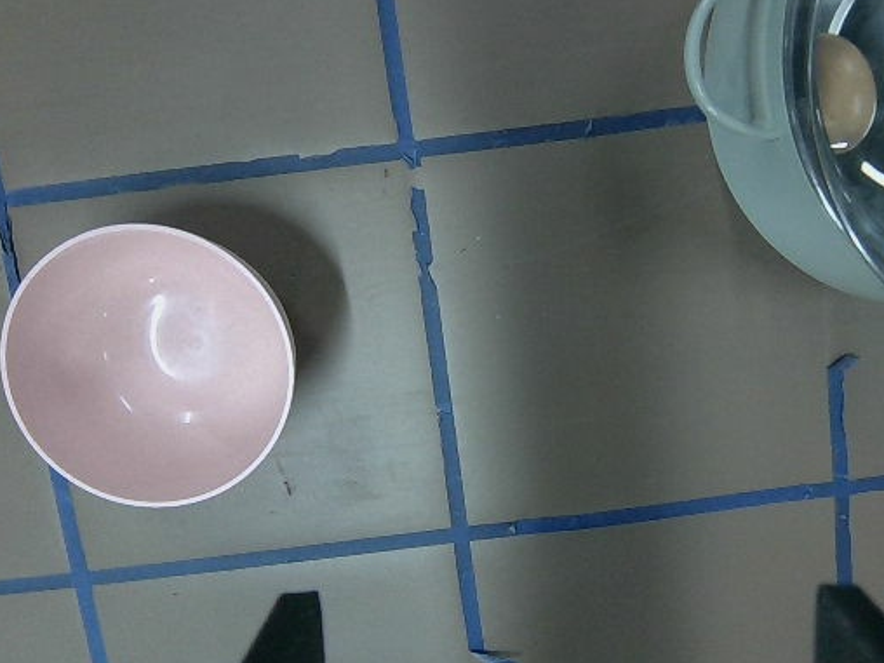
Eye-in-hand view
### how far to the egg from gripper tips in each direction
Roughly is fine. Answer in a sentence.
Travel 15 centimetres to the right, 15 centimetres up and 24 centimetres forward.

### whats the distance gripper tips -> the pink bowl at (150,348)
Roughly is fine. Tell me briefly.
It measures 38 centimetres.

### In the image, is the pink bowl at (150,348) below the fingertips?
No.

